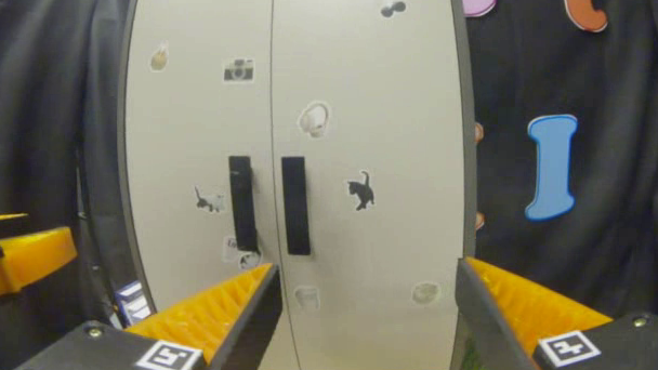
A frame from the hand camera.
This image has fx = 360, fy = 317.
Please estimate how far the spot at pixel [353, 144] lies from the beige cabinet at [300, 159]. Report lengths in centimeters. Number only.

7.0

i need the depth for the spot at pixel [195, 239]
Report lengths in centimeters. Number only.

47.8

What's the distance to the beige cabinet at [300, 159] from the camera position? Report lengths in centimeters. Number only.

42.5

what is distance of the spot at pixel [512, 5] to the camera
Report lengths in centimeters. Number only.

67.3

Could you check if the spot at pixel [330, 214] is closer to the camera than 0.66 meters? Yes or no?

yes

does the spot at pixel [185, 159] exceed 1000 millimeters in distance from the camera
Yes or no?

no

